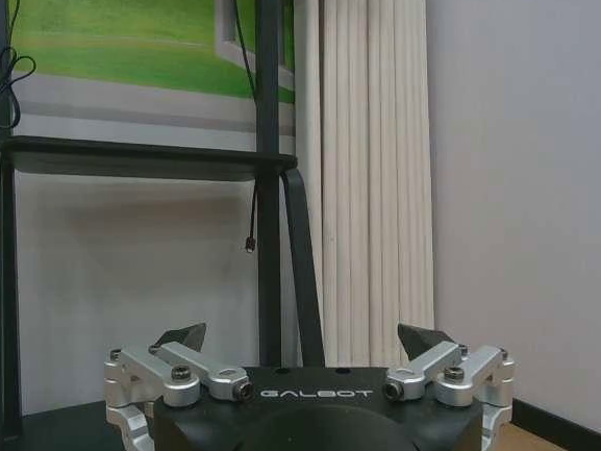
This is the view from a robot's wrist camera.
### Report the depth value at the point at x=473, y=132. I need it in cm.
I'd say 103.3 cm.

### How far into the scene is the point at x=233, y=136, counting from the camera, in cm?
Depth: 101.6 cm.

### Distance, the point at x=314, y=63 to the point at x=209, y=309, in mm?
~643 mm

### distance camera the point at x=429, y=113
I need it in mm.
1143 mm, roughly.

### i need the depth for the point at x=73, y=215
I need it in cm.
I'd say 84.9 cm.

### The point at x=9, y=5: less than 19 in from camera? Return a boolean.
false

